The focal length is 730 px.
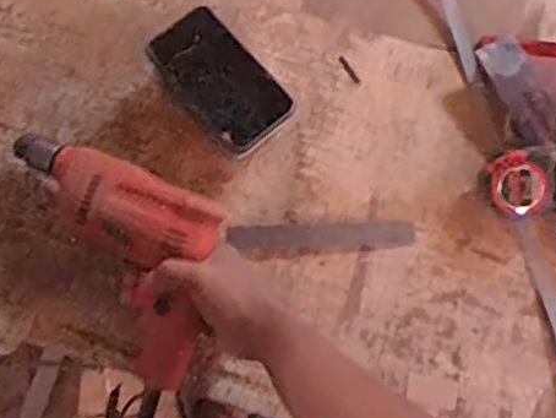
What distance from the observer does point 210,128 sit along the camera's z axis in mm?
734

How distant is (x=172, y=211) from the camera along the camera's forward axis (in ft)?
2.127

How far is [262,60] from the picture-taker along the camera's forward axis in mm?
749

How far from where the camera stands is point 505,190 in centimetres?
69.9

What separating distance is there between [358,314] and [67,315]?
0.903ft

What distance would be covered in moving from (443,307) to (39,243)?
38.9cm

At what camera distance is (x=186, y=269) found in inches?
25.45

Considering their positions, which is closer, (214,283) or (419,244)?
(214,283)

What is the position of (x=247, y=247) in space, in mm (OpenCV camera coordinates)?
(-29, 36, 721)

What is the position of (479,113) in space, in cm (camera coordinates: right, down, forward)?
(20.4, -9.7, 74.2)

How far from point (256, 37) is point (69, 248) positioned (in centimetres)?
28.5

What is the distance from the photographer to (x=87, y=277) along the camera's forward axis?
704 mm

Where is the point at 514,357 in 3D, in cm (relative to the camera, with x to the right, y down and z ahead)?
(22.1, 13.6, 71.1)

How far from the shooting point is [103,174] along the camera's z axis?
26.07 inches

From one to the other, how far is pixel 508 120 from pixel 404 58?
12.2 cm

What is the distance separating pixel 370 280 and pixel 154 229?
0.701 feet

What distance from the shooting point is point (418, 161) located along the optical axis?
743 millimetres

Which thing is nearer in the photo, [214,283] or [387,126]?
[214,283]

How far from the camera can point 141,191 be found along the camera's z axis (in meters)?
0.655

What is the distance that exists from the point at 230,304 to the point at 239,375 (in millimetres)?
113
